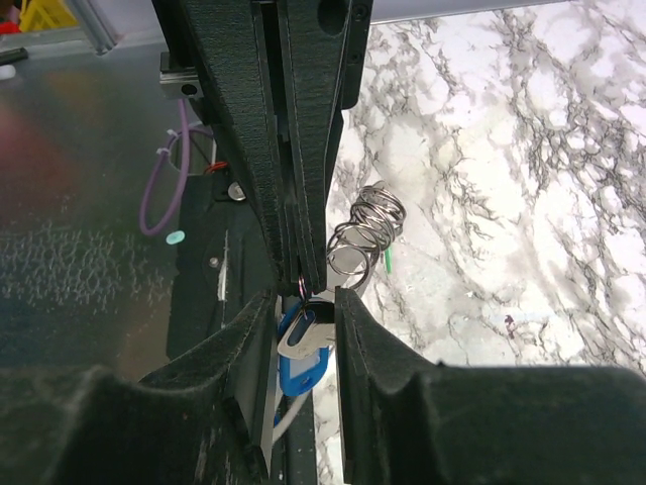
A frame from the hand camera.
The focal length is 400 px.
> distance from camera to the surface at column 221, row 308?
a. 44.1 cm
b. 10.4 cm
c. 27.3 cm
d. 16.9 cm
a
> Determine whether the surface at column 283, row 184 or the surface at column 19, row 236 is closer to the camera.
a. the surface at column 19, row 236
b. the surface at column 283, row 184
b
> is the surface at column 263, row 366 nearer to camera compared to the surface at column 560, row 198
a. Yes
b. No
a
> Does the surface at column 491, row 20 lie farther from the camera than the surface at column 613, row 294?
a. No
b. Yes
b
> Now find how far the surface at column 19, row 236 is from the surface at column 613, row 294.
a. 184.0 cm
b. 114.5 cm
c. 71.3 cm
c
